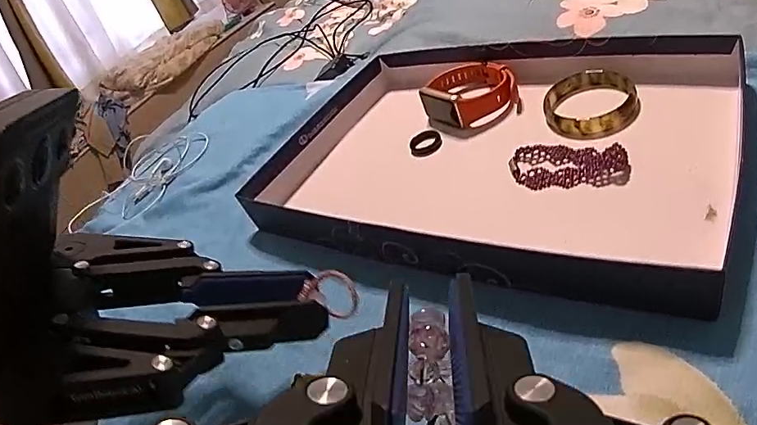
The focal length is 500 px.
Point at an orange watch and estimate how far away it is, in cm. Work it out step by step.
Location: (451, 101)
Edge pixels: (425, 112), (514, 77)
Span in pixels = √((514 − 425)² + (112 − 77)²) = 96 px
Real span ≈ 6.8 cm
Distance = focal length × real span ÷ span in pixels = 500 × 6.8 ÷ 96 = 35.4 cm
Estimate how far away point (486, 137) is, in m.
0.33
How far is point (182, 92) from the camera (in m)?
2.13
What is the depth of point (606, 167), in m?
0.26
